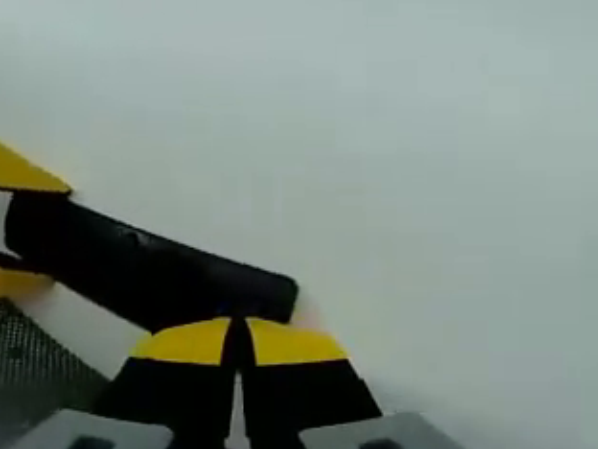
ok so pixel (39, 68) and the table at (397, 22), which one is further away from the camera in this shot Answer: pixel (39, 68)
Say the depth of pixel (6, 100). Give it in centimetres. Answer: 19.6 centimetres
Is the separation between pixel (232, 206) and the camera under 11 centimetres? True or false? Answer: false
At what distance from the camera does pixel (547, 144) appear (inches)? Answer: 5.0 inches
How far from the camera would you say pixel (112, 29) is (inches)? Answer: 6.9 inches
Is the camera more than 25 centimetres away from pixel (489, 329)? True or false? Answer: false
